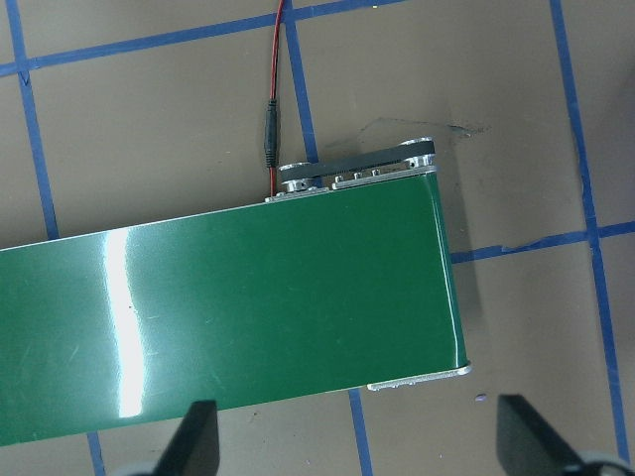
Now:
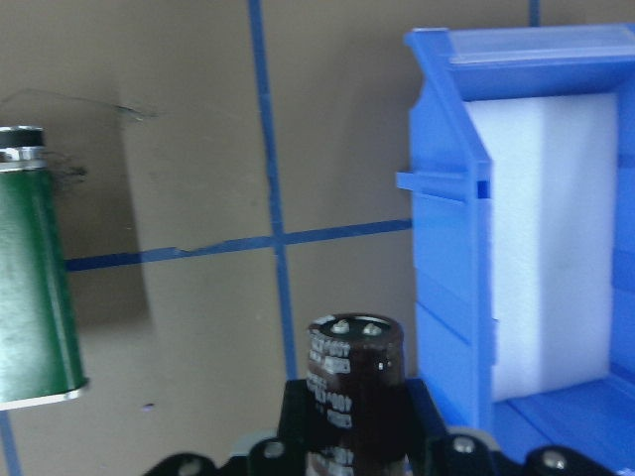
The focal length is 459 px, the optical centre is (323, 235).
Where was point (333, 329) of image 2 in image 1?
moved
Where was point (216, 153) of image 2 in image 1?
[534, 158]
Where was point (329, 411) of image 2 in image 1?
moved
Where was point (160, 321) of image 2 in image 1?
[489, 314]
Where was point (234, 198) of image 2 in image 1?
[551, 197]
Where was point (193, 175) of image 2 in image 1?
[515, 179]
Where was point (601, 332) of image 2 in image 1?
out of view
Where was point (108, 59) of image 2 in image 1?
[443, 88]
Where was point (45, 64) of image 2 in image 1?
[393, 98]
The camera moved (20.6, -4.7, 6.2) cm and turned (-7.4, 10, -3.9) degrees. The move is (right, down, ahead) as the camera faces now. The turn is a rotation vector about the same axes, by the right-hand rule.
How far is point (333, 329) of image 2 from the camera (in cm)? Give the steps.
Match in image 1: it moved, so can't triangulate
Depth by eye ~ 14.5 cm
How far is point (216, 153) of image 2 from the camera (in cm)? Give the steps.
Match in image 1: (534, 158)
Lens distortion: small
Corrected for the turn = (534, 158) rotated by (7.4, -10, 3.9) degrees = (454, 114)
Shift in x = 454 - 216 = 238 px
Pixels from centre = 454 - 323 = 131 px
Depth = (focal length * move right - pixels from centre * move ahead) / shift = (459 * 20.6 - 131 * 6.2) / 238 = (9455.4 - 812.2) / 238 = 8643.2 / 238 = 36.3 cm
